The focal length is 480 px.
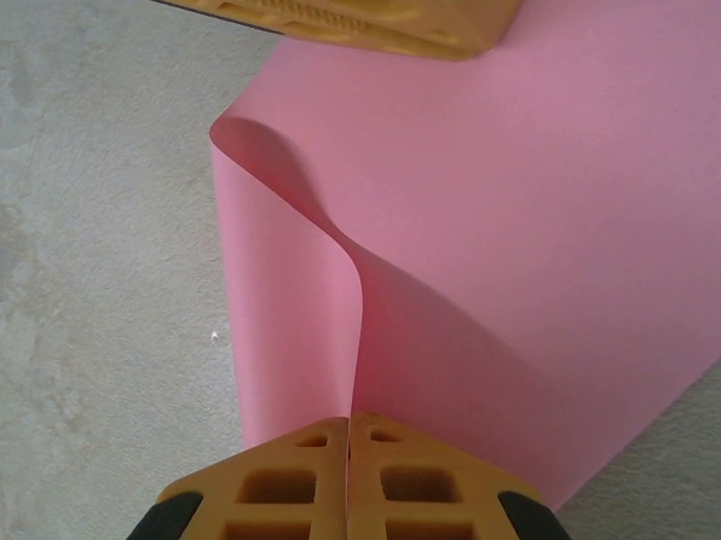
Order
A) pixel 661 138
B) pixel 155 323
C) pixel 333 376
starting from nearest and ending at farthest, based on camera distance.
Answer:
pixel 661 138
pixel 333 376
pixel 155 323

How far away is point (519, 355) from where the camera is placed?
83mm

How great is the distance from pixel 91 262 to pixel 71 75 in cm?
5.3

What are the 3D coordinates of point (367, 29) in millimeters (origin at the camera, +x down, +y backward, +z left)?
(-36, -70, -1)

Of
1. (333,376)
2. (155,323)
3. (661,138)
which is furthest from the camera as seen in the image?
(155,323)

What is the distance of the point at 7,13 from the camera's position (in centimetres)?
14.1

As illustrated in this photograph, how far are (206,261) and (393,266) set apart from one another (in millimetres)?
47

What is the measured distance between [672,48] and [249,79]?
80 millimetres

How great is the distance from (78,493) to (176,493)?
0.09 m

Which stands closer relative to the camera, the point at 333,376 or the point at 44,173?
the point at 333,376

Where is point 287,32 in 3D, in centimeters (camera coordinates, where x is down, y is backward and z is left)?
(-4.0, -7.9, 1.2)

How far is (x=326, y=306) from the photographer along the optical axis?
0.10 meters

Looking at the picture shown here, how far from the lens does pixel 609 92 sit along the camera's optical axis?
0.08 m

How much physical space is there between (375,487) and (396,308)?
35 mm

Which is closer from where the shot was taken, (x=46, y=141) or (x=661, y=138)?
(x=661, y=138)

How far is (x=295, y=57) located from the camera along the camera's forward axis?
0.329 feet

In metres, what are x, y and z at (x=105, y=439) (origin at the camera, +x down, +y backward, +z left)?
(0.046, -0.126, 0.069)

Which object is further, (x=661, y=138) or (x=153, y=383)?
(x=153, y=383)

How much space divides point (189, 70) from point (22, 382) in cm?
10.6

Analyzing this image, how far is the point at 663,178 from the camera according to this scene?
2.91 inches

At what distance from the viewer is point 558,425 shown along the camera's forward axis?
0.264 feet

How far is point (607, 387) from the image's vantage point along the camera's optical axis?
77mm

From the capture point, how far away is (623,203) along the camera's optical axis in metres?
0.08
